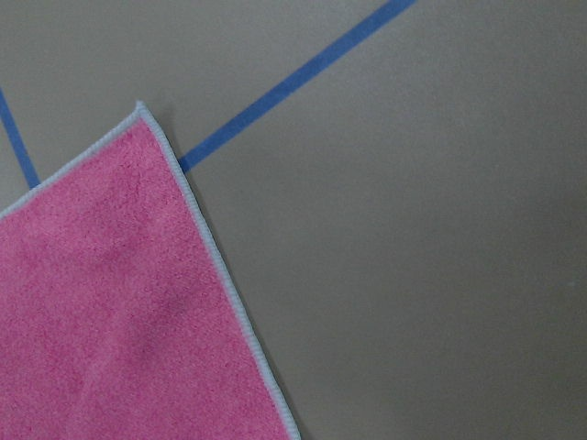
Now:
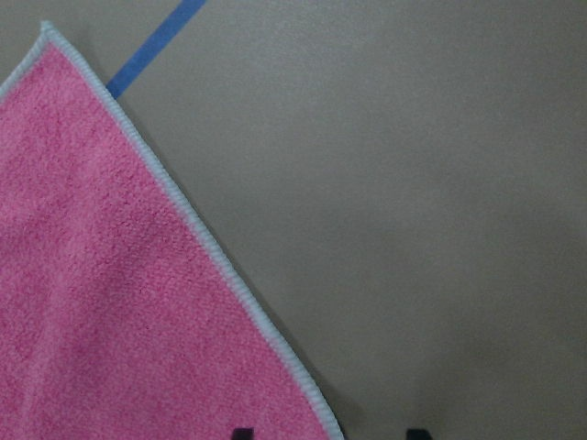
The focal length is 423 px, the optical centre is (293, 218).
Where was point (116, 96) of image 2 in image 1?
[185, 171]
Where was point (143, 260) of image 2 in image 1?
[186, 306]
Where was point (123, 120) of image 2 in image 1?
[188, 194]
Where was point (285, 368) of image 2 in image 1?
[277, 412]
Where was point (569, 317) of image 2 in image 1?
[489, 427]
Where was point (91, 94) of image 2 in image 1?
[166, 166]
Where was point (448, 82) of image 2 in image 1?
[438, 227]
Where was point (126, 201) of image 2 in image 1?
[180, 258]
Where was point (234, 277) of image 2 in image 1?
[251, 335]
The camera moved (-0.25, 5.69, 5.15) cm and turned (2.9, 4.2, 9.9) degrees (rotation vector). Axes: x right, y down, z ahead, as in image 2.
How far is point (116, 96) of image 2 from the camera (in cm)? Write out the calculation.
Match in image 1: (185, 171)
Lens distortion: small
Without the rotation = (185, 171) rotated by (-2.9, -4.2, -9.9) degrees = (147, 214)
Parallax in y = 214 - 96 = 118 px
Pixels from centre = 214 - 218 = -4 px
Depth = (focal length × move down - pixels from centre × move ahead) / parallax = (423 × 5.69 - (-4) × 5.15) / 118 = (2406.87 - (-20.6)) / 118 = 2427.47 / 118 = 20.6 cm
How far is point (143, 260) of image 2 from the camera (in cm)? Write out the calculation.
Match in image 1: (186, 306)
Lens distortion: small
Without the rotation = (186, 306) rotated by (-2.9, -4.2, -9.9) degrees = (170, 351)
Parallax in y = 351 - 260 = 91 px
Pixels from centre = 351 - 218 = 133 px
Depth = (focal length × move down - pixels from centre × move ahead) / parallax = (423 × 5.69 - 133 × 5.15) / 91 = (2406.87 - 684.95) / 91 = 1721.92 / 91 = 18.9 cm
